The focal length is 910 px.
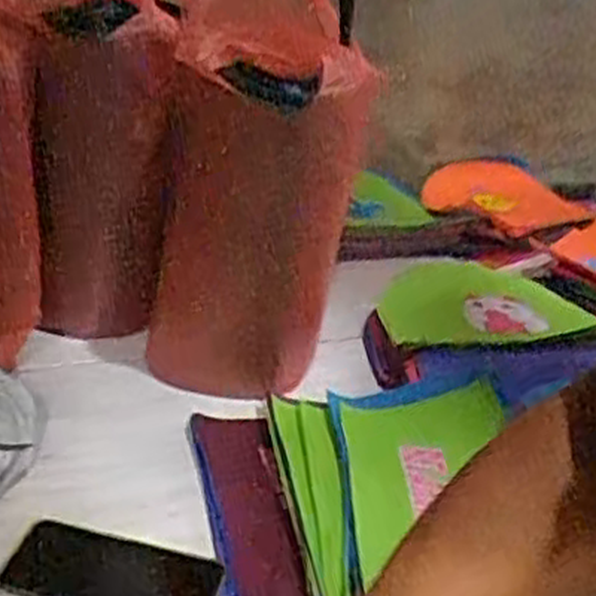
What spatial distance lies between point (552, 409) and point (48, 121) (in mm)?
472

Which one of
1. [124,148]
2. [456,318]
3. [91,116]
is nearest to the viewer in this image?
[91,116]

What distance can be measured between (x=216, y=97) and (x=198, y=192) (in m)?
0.166

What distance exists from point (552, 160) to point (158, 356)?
2.854 feet

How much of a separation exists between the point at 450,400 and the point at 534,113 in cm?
80.0

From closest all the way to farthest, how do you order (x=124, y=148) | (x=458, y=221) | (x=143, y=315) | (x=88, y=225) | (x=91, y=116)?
(x=91, y=116)
(x=124, y=148)
(x=88, y=225)
(x=143, y=315)
(x=458, y=221)

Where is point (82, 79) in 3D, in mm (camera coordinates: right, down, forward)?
(-159, -161, 671)

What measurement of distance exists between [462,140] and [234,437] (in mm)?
827

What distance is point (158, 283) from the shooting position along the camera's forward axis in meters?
1.029

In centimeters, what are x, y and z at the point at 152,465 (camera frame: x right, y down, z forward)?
(-13.4, 15.5, 83.4)

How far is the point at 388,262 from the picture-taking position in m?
1.252

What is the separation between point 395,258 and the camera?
4.224 feet

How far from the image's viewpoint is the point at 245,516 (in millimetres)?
770

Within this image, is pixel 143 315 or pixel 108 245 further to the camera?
pixel 143 315

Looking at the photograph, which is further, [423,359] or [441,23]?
[441,23]

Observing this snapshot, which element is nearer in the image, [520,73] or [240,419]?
[240,419]

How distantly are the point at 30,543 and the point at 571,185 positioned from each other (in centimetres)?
121.2

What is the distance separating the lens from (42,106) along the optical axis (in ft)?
2.290

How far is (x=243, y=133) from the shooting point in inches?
33.25

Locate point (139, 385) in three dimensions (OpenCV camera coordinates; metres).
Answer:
(-0.166, 0.091, 0.946)

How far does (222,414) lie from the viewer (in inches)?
35.81

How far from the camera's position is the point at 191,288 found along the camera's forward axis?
3.439 ft

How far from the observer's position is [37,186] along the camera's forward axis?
817 mm
